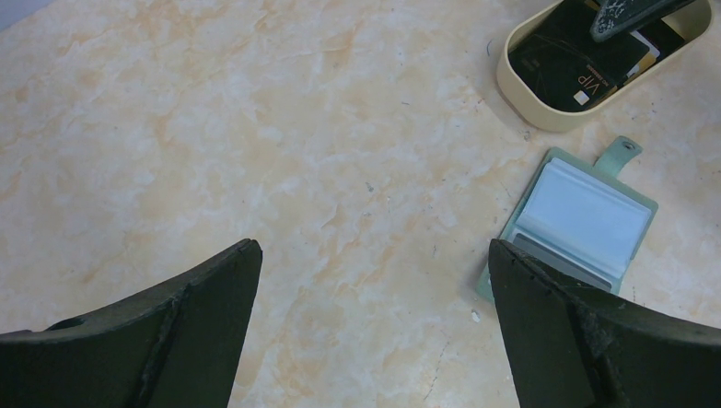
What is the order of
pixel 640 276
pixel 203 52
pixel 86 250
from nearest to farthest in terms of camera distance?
pixel 640 276 < pixel 86 250 < pixel 203 52

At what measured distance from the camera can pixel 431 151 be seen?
37.0cm

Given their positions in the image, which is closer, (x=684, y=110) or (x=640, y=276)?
(x=640, y=276)

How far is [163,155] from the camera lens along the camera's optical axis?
0.394 m

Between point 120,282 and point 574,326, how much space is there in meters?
0.390

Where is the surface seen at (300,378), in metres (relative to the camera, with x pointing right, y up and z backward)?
(-0.050, -0.145, -0.333)

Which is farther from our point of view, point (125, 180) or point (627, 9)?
point (125, 180)

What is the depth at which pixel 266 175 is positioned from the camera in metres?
0.379

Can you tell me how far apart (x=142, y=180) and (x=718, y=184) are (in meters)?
0.532

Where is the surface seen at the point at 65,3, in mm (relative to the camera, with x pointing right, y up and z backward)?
(-333, 227, -453)

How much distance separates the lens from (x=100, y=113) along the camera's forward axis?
41.3cm

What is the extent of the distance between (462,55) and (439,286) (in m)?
0.228

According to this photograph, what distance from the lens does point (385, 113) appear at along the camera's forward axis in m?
0.384

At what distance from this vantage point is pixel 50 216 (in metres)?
0.390

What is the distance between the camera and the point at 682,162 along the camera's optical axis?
34.6 cm

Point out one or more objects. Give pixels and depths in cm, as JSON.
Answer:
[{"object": "tan tray", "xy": [529, 107], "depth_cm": 34.5}, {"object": "credit cards", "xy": [570, 63], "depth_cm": 34.9}]

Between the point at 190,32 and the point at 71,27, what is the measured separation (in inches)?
5.46

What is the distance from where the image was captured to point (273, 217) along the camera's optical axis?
368 mm
